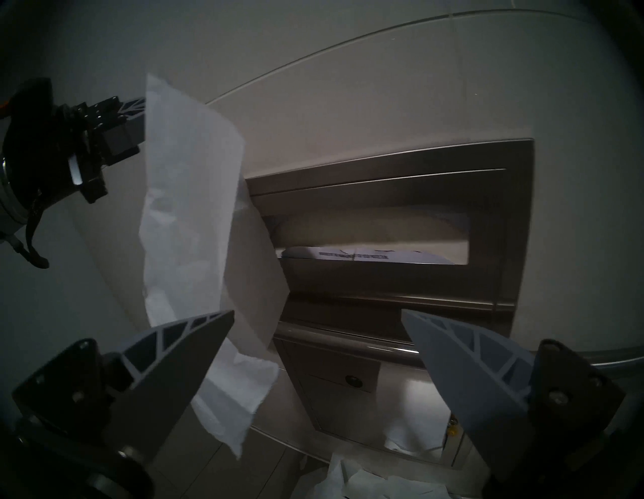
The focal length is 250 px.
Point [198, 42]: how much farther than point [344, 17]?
78 mm
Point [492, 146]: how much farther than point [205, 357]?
120 mm
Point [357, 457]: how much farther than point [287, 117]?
427 mm
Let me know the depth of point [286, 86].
272 mm
